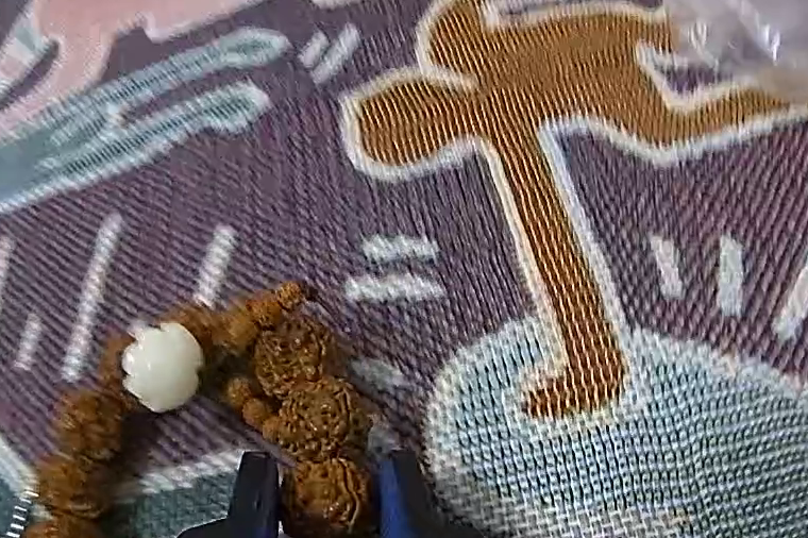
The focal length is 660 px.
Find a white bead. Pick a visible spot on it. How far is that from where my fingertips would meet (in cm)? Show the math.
Where the fingertips would meet: at (329, 487), depth ≈ 12.9 cm
White bead: at (160, 367), depth ≈ 13.6 cm
Ahead = object depth - fingertip depth = 13.6 - 12.9 = 0.7 cm
Right of the fingertips ≈ -3.6 cm
Down from the fingertips ≈ -2.4 cm
Distance = √(ahead² + right² + down²) = √(0.7² + (-3.6)² + (-2.4)²) = 4.4 cm
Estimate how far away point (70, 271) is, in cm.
20.8
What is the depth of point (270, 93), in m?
0.232
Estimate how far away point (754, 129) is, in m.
0.166
